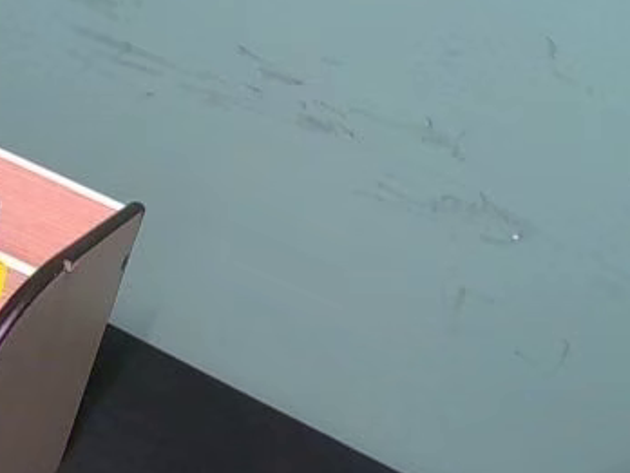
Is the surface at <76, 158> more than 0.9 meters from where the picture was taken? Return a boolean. False
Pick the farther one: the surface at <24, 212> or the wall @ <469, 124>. wall @ <469, 124>
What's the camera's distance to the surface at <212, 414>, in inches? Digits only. 15.7
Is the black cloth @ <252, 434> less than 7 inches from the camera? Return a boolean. False
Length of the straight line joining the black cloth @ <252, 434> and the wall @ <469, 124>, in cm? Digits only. 20.4
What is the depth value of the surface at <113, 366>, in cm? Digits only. 39.9
